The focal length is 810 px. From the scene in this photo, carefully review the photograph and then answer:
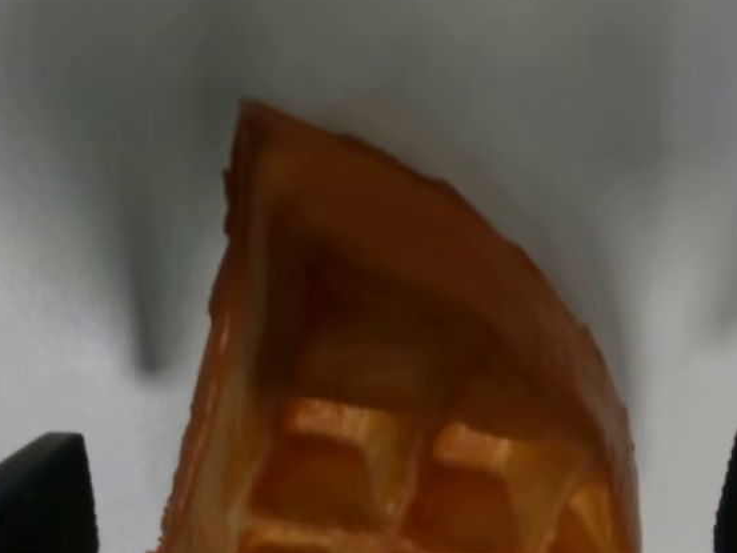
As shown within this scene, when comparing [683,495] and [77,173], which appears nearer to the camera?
[77,173]

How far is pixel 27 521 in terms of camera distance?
0.323ft

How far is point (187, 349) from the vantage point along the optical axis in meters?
0.14

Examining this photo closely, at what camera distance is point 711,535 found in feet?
0.53

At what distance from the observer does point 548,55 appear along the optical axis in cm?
12.2

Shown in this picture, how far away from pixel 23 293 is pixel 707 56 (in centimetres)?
11.2

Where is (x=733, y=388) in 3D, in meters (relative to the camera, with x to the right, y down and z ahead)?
(0.067, 0.021, 0.148)

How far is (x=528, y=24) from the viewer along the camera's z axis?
12.0 cm

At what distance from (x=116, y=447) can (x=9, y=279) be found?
0.03 metres

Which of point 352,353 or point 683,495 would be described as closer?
point 352,353

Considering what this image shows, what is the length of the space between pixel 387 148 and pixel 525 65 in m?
0.02

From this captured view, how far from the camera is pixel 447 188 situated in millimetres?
123

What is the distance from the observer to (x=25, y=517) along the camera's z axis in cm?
9.9

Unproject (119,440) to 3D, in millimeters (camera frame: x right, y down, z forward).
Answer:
(-43, 28, 142)

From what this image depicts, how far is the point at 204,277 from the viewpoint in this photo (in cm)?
13.1

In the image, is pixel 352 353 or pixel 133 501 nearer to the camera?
pixel 352 353

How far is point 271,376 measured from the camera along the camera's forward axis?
108 mm

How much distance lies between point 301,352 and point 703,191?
0.07 meters

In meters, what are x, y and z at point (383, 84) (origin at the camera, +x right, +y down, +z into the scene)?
(0.002, -0.028, 0.121)

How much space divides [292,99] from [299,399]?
0.146ft

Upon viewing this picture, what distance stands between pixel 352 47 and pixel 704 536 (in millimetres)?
118
